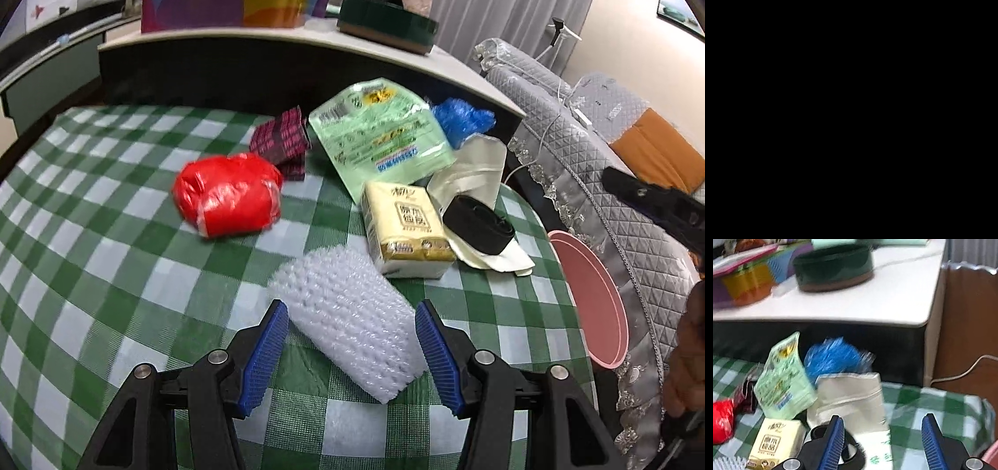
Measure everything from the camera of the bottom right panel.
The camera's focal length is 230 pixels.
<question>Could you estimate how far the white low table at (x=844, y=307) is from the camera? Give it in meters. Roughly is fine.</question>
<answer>0.30</answer>
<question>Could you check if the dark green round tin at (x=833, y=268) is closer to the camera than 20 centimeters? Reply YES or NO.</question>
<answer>NO</answer>
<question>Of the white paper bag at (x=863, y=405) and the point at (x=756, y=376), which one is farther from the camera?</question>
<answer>point at (x=756, y=376)</answer>
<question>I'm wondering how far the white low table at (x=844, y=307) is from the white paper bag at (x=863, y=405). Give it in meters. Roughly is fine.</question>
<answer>0.13</answer>
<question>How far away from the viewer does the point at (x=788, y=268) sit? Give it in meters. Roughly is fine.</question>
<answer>0.45</answer>
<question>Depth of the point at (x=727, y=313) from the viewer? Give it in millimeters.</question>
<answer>389</answer>
